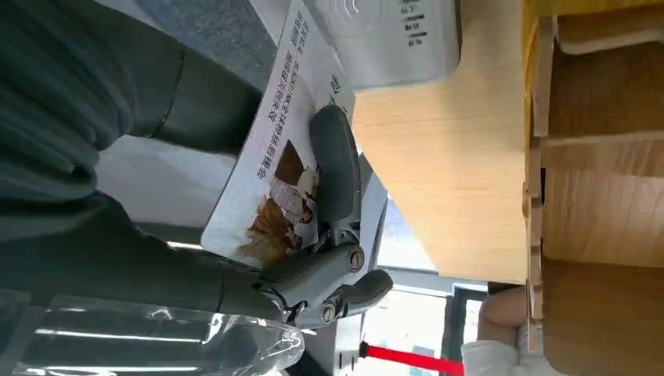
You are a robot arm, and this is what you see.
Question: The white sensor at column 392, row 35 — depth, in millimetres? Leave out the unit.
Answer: 146

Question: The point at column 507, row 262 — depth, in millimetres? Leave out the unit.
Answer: 435

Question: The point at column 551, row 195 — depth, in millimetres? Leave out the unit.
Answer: 168

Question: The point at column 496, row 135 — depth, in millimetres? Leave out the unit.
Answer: 231

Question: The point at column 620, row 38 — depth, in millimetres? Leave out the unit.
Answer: 86

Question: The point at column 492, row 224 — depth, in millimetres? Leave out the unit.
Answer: 349

